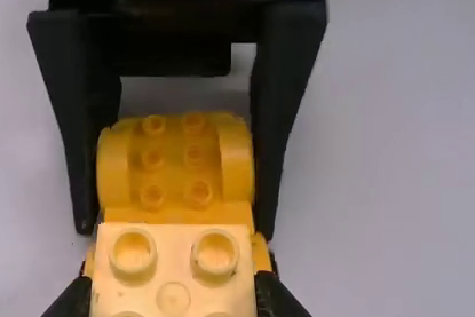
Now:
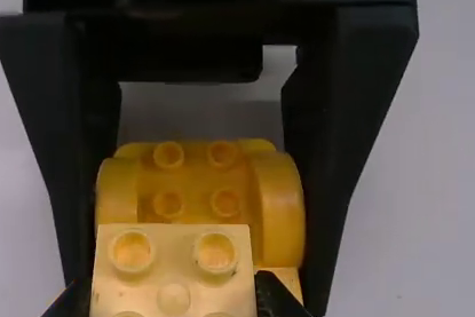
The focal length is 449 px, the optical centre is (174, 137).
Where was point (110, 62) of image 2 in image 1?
[112, 58]
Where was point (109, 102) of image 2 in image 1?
[111, 89]
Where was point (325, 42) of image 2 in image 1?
[266, 34]
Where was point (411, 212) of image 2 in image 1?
[357, 179]
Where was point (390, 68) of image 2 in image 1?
[310, 48]
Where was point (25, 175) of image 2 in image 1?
[45, 154]
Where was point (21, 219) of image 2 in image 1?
[40, 186]
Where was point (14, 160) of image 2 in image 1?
[36, 143]
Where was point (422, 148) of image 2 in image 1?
[370, 130]
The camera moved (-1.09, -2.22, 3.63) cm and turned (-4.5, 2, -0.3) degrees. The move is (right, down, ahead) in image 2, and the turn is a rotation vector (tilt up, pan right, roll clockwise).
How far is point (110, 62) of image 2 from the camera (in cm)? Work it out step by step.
Match in image 1: (112, 58)
Lens distortion: small
With the camera's turn undone = (112, 58) rotated by (4.5, -2, 0.3) degrees = (95, 20)
Shift in y = 20 - 62 = -42 px
Pixels from centre = 20 - 137 = -117 px
Depth = (focal length × move down - pixels from centre × move ahead) / shift = (449 × (-2.22) - (-117) × 3.63) / (-42) = (-996.78 - (-424.71)) / (-42) = -572.07 / (-42) = 13.6 cm
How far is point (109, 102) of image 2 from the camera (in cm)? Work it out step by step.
Match in image 1: (111, 89)
Lens distortion: small
With the camera's turn undone = (111, 89) rotated by (4.5, -2, 0.3) degrees = (94, 52)
Shift in y = 52 - 102 = -50 px
Pixels from centre = 52 - 137 = -85 px
Depth = (focal length × move down - pixels from centre × move ahead) / shift = (449 × (-2.22) - (-85) × 3.63) / (-50) = (-996.78 - (-308.55)) / (-50) = -688.23 / (-50) = 13.8 cm
